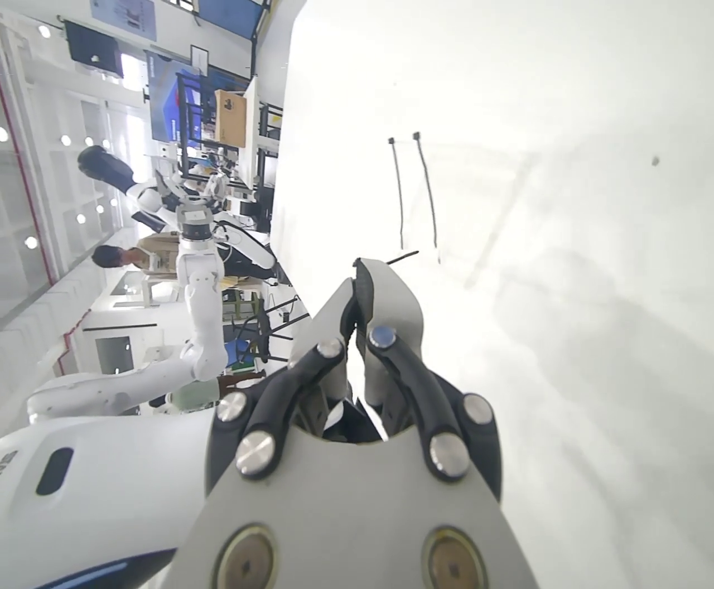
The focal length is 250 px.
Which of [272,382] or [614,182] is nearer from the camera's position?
[272,382]

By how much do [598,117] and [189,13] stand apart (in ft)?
18.620

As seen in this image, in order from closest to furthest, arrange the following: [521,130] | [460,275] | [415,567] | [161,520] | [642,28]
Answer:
[415,567], [642,28], [521,130], [460,275], [161,520]

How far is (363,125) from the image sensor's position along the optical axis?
326 mm

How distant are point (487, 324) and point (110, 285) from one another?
20.481 feet

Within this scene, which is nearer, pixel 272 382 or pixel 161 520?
pixel 272 382

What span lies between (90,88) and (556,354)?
6.017 metres

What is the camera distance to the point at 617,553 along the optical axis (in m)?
0.115

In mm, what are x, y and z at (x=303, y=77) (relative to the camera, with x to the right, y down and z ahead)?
(-151, -430, 536)

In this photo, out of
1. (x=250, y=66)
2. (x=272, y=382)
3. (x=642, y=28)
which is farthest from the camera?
(x=250, y=66)

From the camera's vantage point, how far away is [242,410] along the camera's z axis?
68 millimetres

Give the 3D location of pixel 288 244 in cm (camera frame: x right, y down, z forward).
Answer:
(-22.5, -8.3, 65.6)

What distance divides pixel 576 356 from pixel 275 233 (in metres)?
0.791

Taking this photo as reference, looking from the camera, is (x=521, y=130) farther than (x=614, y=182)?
Yes

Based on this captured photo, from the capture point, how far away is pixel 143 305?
168.52 inches

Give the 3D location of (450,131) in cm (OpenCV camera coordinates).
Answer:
(6.4, -12.0, 20.6)

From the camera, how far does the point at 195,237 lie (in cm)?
60.9

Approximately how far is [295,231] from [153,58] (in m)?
5.061

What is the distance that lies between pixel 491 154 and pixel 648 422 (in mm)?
169

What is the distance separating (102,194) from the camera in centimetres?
427.7

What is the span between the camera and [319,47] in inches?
17.78

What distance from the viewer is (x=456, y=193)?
7.94 inches

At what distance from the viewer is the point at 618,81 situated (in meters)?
0.119
